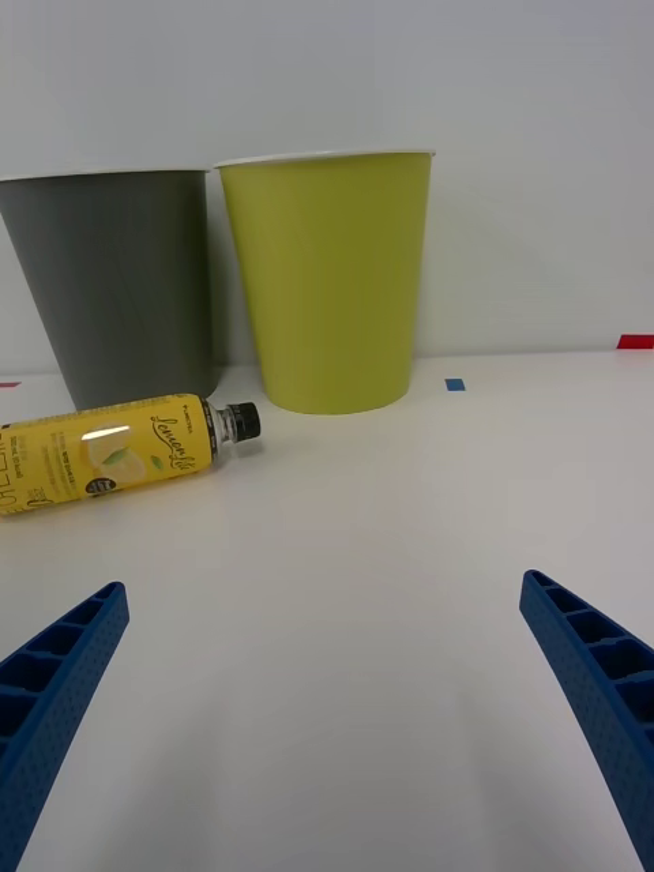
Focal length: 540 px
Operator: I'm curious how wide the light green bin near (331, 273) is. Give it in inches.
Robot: 6.6 in.
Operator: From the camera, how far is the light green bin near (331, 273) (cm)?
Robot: 45.7 cm.
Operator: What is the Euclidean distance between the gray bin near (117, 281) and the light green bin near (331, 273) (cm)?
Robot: 19.3 cm.
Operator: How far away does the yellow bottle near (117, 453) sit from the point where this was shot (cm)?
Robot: 38.3 cm.
